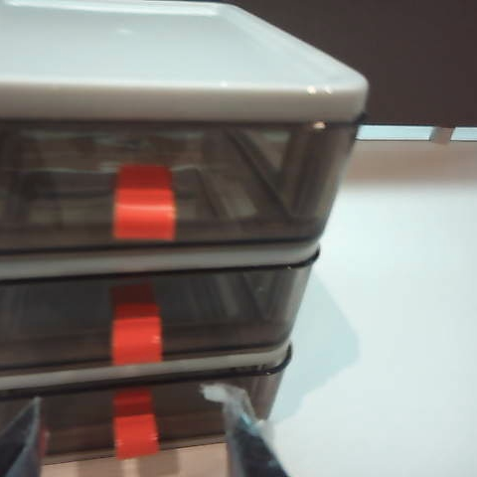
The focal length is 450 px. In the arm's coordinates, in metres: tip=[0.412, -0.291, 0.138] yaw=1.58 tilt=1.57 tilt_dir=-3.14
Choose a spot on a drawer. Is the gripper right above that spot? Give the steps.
Drawer: at (116, 199)
Going straight down, the gripper lands: below the picture
Offset right in the picture ≈ -0.011 m
Offset up in the picture ≈ 0.046 m
Picture right, in the arm's axes = (cos(yaw), sin(yaw)) = (cos(1.58), sin(1.58)) = (-0.009, 1.000)
Picture up, in the arm's axes = (-sin(yaw), cos(yaw)) = (-1.000, -0.009)
Move = offset right · picture right + offset up · picture up = -0.011 · (-0.009, 1.000) + 0.046 · (-1.000, -0.009) = (-0.046, -0.011) m
Target = tip + move = (0.412, -0.291) + (-0.046, -0.011) = (0.366, -0.302) m
Distance to move = √((-0.046)² + (-0.011)²) = 0.047 m
Lined up (within 0.02 m)? 0.047 ≥ 0.02, so no
